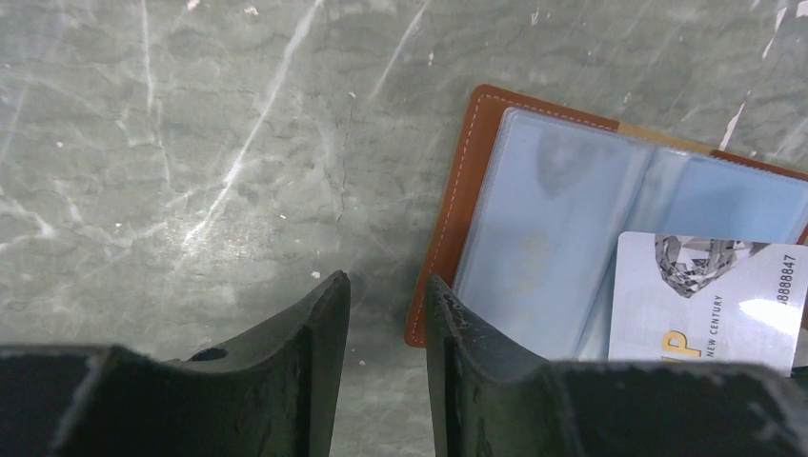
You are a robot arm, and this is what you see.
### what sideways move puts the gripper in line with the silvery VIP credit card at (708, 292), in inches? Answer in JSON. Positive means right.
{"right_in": 4.4}

